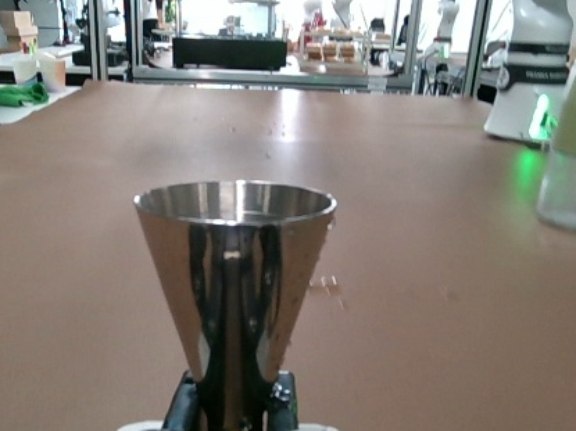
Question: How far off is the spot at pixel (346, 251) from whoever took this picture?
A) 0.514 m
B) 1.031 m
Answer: A

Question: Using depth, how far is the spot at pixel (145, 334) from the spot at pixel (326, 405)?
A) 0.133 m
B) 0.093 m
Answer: A

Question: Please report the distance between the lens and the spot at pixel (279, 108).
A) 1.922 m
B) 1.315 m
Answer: B

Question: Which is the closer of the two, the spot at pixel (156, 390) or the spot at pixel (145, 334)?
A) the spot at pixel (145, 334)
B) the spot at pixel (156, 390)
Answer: B

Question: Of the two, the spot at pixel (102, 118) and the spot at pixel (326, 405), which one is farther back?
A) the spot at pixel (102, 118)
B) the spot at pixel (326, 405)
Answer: A

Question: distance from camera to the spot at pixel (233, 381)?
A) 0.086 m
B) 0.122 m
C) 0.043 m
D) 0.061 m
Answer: B

